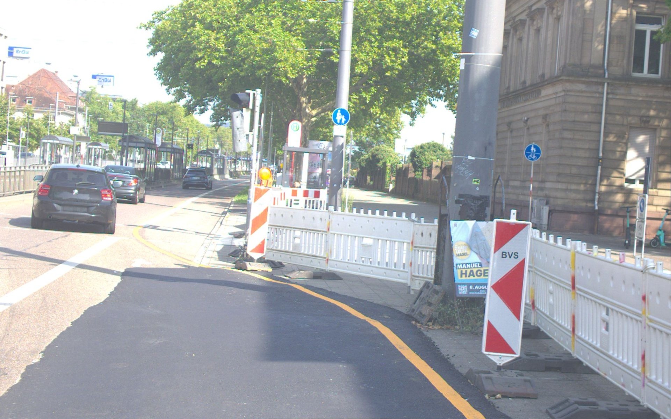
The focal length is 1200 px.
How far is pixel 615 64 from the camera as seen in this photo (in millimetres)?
41188

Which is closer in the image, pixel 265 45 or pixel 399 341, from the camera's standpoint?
pixel 399 341

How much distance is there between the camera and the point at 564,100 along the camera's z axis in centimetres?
4274

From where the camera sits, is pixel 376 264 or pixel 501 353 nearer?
pixel 501 353

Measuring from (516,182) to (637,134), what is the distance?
9975 mm

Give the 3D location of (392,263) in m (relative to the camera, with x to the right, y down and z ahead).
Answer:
(0.84, 0.82, 17.14)

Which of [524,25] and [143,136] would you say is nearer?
[524,25]

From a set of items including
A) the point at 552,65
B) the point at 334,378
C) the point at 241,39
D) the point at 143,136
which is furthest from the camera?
the point at 143,136

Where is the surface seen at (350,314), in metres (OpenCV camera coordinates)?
(0.19, 1.15, 12.73)

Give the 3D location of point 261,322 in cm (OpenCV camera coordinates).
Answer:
(-69, 113, 1152)

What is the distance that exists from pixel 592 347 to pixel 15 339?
5.14 meters

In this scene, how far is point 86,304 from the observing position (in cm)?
1376

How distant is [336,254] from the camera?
18504 mm

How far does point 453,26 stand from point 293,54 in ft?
34.8

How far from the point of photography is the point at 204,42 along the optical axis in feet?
179

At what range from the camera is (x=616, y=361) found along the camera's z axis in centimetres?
904

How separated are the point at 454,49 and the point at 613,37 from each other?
18.9 m

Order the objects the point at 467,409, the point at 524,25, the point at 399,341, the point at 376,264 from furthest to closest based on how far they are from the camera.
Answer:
the point at 524,25 > the point at 376,264 > the point at 399,341 > the point at 467,409

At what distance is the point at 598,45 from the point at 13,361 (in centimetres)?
3415

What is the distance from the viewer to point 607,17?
41.1 metres

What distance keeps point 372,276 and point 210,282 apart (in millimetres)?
3728

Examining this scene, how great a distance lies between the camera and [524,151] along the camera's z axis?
4946cm

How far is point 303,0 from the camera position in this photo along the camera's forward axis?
54.8m
